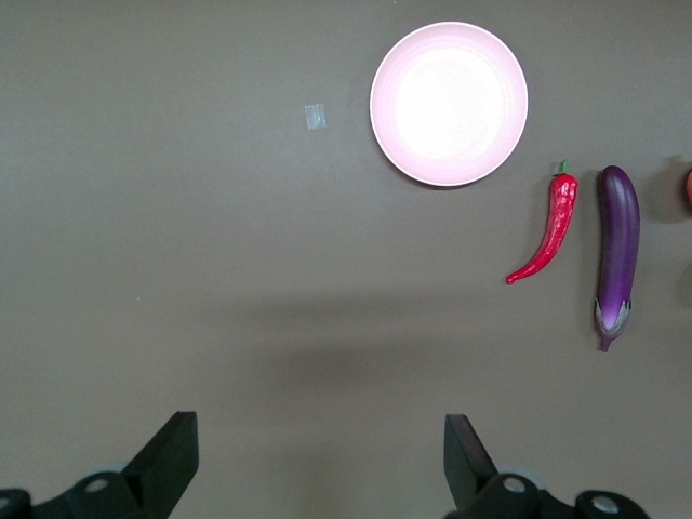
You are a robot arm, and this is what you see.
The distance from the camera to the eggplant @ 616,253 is 0.541 metres.
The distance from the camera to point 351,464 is 0.617 metres.
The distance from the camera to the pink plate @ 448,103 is 0.536 metres.
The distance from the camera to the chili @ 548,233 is 0.553 metres.
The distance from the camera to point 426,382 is 0.598 metres.
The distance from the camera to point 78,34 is 0.532 metres.
